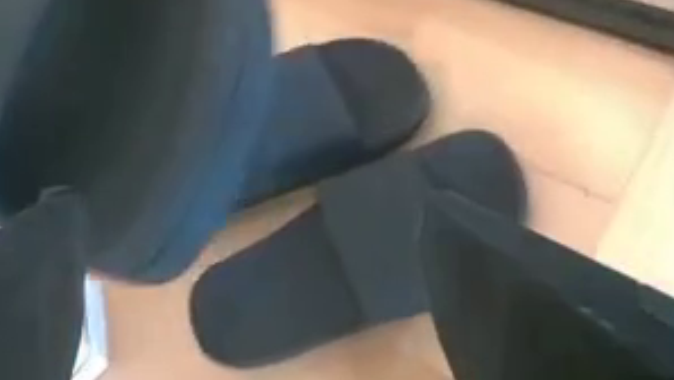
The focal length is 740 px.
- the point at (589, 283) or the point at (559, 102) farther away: the point at (559, 102)
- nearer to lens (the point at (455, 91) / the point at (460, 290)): the point at (460, 290)
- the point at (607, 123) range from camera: 19.5 inches
